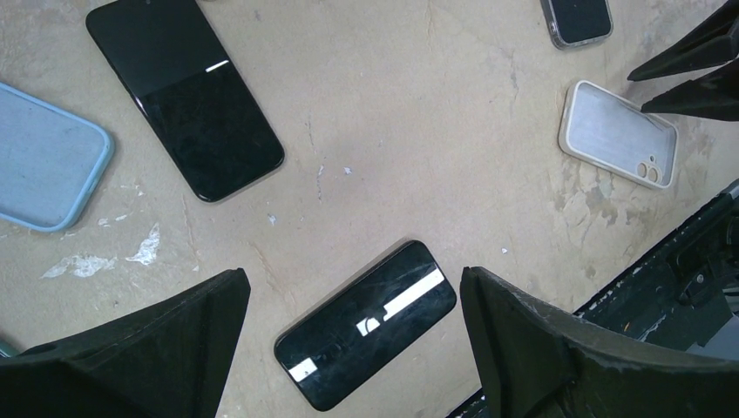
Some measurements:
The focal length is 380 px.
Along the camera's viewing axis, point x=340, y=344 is 294 millimetres out.
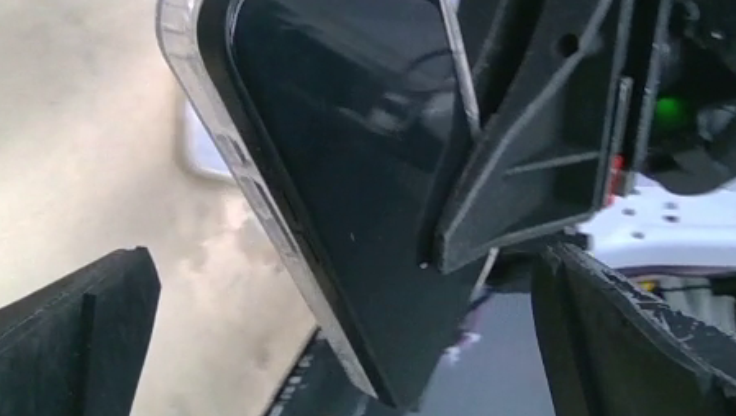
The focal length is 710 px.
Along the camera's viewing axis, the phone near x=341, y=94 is 156 millimetres out.
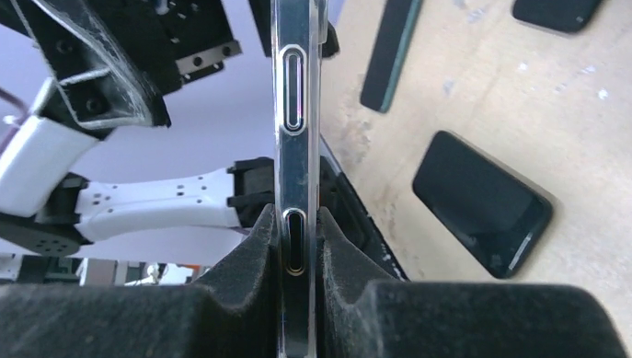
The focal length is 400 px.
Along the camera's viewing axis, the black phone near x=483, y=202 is 332 millimetres out.
